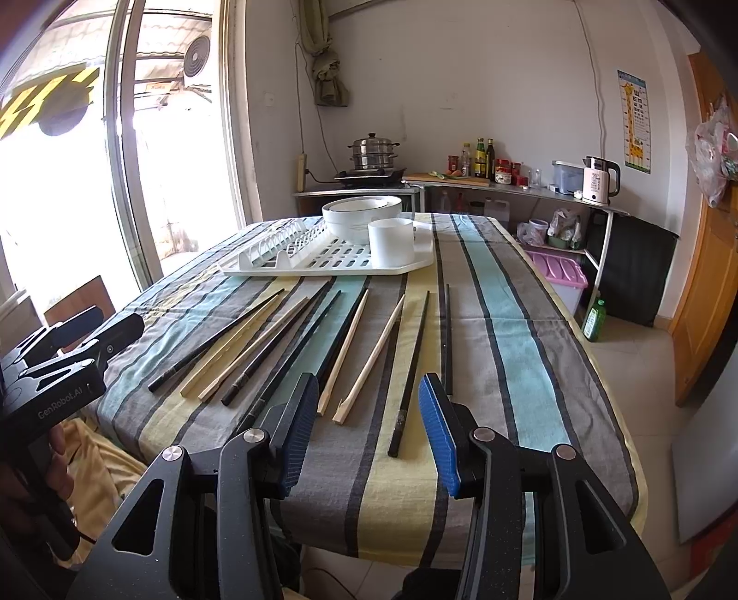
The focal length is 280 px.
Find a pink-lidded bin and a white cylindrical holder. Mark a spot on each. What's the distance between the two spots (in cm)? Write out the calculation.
Pink-lidded bin: at (562, 272), depth ≈ 122.6 cm
White cylindrical holder: at (390, 236), depth ≈ 38.8 cm
Offset across the image ≈ 99.7 cm
Depth offset = 122.6 - 38.8 = 83.8 cm
Straight-line distance = √(offset across the image² + depth offset²) = √(99.7² + 83.8²) = 130.2 cm
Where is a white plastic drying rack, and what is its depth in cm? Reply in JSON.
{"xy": [293, 257], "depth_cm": 45.3}
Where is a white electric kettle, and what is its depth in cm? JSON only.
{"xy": [595, 190], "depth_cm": 91.7}
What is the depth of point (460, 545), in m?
0.118
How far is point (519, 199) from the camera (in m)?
1.458
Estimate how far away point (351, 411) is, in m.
0.210
